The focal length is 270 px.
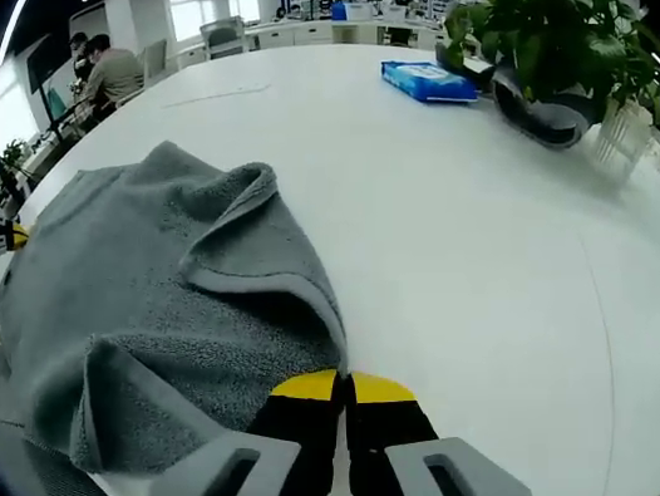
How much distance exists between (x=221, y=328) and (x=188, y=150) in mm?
271

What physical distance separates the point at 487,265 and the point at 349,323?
0.334 ft

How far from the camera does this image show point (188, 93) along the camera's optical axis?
1.684ft

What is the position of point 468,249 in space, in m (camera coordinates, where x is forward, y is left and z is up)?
(0.168, -0.097, -0.001)

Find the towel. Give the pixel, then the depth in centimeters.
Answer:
[165, 290], 14.2 centimeters

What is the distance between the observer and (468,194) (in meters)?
0.20

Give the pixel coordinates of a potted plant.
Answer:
[553,39]

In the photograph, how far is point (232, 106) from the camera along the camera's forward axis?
1.255 feet

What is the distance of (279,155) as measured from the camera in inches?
10.14

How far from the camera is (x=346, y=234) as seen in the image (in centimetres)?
18.4

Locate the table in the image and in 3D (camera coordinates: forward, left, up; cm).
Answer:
[492,266], at (15.7, -11.1, -1.3)

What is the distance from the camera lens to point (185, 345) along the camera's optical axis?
113 mm

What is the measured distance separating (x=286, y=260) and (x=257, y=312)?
3.3 centimetres

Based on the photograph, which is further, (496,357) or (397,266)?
(397,266)

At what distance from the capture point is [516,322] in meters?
0.13

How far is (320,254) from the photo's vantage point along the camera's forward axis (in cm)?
17.4

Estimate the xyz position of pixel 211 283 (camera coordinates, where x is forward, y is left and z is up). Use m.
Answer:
(0.142, 0.069, -0.020)

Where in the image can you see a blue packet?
(428,80)

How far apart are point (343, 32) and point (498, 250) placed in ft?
9.63

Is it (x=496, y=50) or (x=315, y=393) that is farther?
(x=496, y=50)
